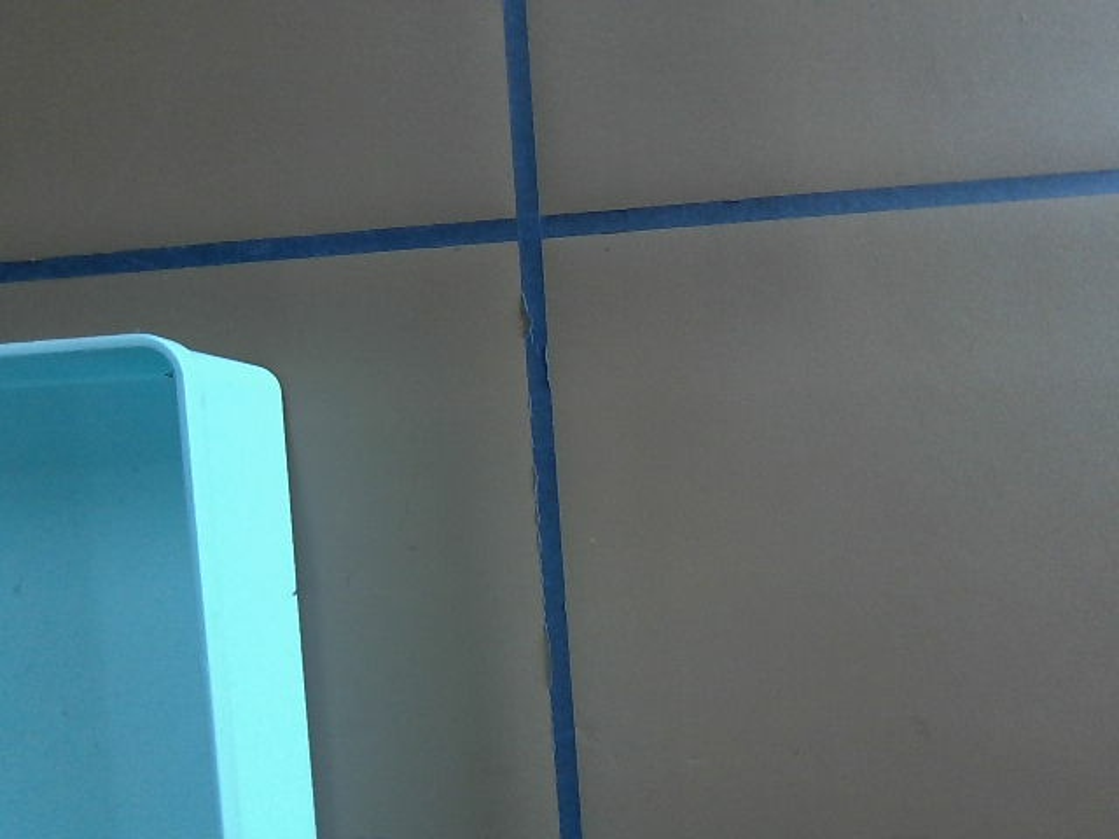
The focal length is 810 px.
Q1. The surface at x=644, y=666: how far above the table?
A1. 0.000m

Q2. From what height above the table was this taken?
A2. 0.367m

